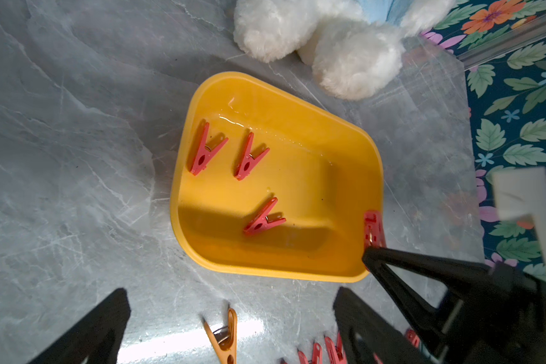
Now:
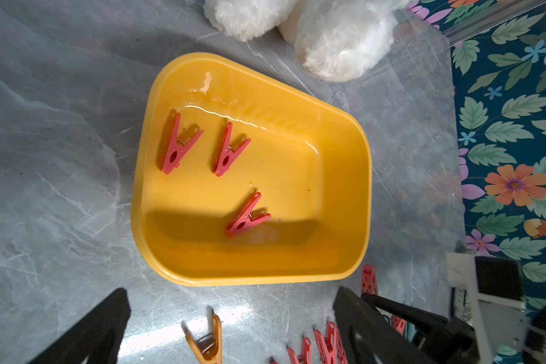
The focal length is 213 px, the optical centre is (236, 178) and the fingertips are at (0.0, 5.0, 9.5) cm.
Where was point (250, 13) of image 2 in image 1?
[274, 39]
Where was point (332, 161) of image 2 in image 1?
[345, 173]
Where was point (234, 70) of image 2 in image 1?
[258, 86]
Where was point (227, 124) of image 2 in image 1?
[249, 134]
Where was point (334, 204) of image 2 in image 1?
[346, 214]
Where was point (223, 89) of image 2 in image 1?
[247, 103]
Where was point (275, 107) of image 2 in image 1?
[292, 121]
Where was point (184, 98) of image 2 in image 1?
[213, 109]
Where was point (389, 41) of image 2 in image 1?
[398, 66]
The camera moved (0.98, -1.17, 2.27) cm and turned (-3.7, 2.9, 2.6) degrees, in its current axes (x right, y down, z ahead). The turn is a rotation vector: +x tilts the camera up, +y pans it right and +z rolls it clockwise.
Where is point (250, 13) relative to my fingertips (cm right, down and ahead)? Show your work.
Match in image 1: (274, 39)
Lens distortion: small
Corrected for the turn = (274, 39) rotated by (3.7, -2.9, -2.6) degrees = (258, 18)
Shift in x = 258 - 250 = 8 px, too small to triangulate
Depth by eye ≈ 19.5 cm
Right of the camera ≈ 1.3 cm
Down from the camera ≈ -14.1 cm
From the fingertips = (right, down, depth) - fingertips = (1.3, -14.1, 19.5) - (0.0, 5.0, 9.5) = (1.3, -19.1, 10.0) cm
Between the fingers? no
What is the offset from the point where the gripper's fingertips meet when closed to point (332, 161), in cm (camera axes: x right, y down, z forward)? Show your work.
Match in image 1: (345, 173)
Lens distortion: small
Corrected for the turn = (345, 173) rotated by (3.7, -2.9, -2.6) degrees = (332, 155)
Shift in y = 155 - 161 = -6 px, too small to triangulate
Depth by eye ≈ 28.1 cm
Right of the camera = (x - centre x) × depth / focal length = (332 - 236) × 28.1 / 213 = 12.7 cm
Down from the camera = (y - centre y) × depth / focal length = (161 - 178) × 28.1 / 213 = -2.2 cm
From the fingertips = (right, down, depth) - fingertips = (12.7, -2.2, 28.1) - (0.0, 5.0, 9.5) = (12.7, -7.2, 18.6) cm
Between the fingers? no
